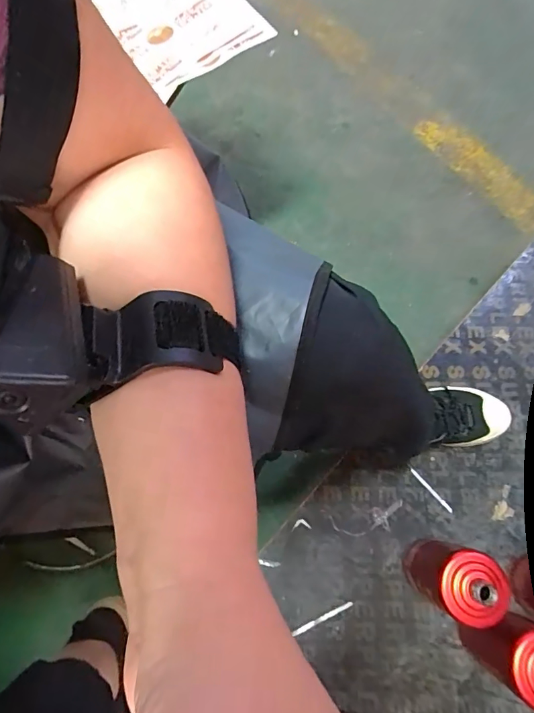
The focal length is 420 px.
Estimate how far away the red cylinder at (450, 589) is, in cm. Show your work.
Edges: (414, 543), (504, 616)
True size ≈ 15.5 cm
Apparent size = sqrt((504 - 414)^2 + (616 - 543)^2) = 116 px
Distance = focal length * true size / apparent size = 420 * 15.5 / 116 = 56.1 cm
